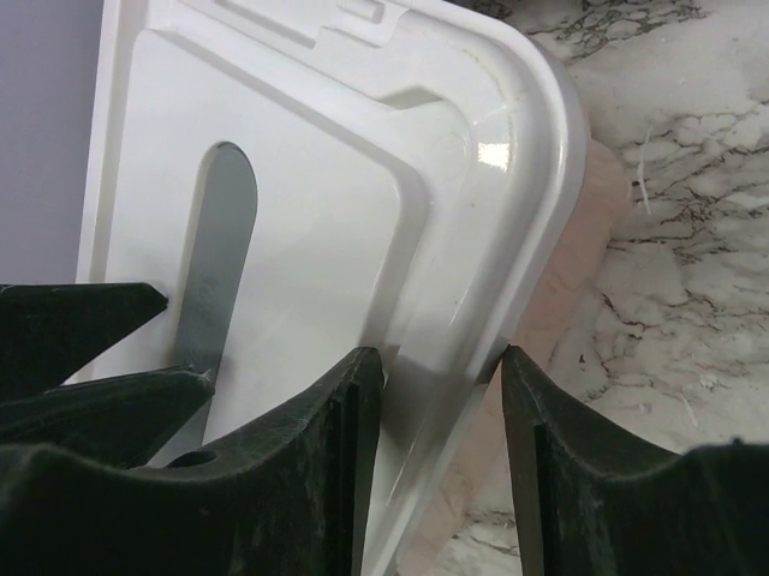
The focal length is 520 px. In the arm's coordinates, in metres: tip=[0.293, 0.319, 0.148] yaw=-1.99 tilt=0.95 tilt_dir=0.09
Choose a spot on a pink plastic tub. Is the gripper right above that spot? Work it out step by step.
Pink plastic tub: pixel (559, 276)
Where the gripper would land: (440, 357)
Offset right in the image ≈ -0.025 m, ignoring height (the point only appears right of the landing spot because of the viewpoint)
Offset up in the image ≈ 0.016 m
Image right, in the arm's axes = (cos(yaw), sin(yaw)) = (cos(-1.99), sin(-1.99)) = (-0.407, -0.913)
Image up, in the arm's axes = (-sin(yaw), cos(yaw)) = (0.913, -0.407)
Move = offset right × image right + offset up × image up = -0.025 × (-0.407, -0.913) + 0.016 × (0.913, -0.407) = (0.025, 0.016) m
New position = tip + move = (0.293, 0.319) + (0.025, 0.016) = (0.318, 0.335) m
Length of the move = √(0.025² + 0.016²) = 0.030 m
Lined up (within 0.02 m)? 0.030 ≥ 0.02, so no
